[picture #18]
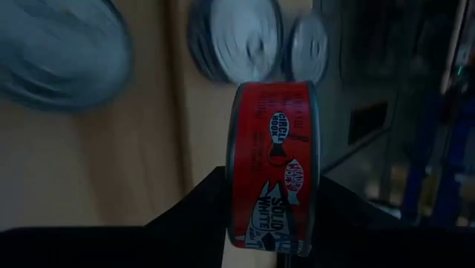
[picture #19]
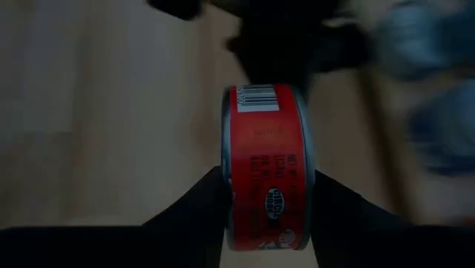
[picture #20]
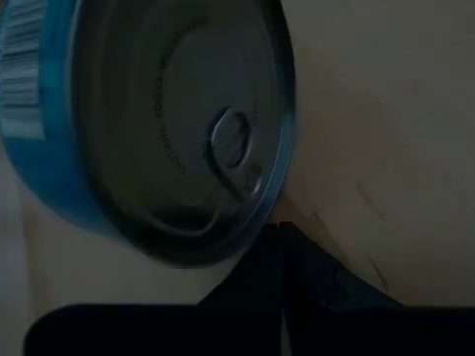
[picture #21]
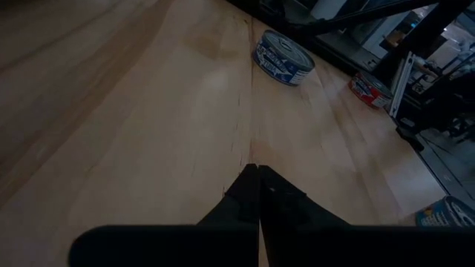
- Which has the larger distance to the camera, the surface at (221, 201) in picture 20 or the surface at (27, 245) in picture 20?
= surface at (27, 245) in picture 20
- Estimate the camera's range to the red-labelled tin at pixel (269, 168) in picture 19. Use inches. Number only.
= 3.2
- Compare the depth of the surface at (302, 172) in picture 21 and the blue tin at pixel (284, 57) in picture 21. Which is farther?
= blue tin at pixel (284, 57) in picture 21
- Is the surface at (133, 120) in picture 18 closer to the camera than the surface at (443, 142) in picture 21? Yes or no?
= yes
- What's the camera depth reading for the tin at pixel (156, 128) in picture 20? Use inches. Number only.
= 2.9
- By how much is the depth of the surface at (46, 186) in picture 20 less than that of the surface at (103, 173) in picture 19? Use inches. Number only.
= 6.0
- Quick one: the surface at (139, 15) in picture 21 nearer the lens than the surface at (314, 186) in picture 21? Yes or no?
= no
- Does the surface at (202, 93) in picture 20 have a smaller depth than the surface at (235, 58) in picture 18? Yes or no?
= yes
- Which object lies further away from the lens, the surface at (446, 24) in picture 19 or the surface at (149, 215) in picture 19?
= surface at (446, 24) in picture 19
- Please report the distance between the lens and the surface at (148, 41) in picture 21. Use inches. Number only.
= 9.0
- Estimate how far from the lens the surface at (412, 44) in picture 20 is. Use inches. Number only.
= 4.5
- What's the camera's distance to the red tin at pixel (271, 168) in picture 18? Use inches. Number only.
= 3.2
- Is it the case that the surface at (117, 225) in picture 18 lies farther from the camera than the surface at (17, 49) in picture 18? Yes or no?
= yes
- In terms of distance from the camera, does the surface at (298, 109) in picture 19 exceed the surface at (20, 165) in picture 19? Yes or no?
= no
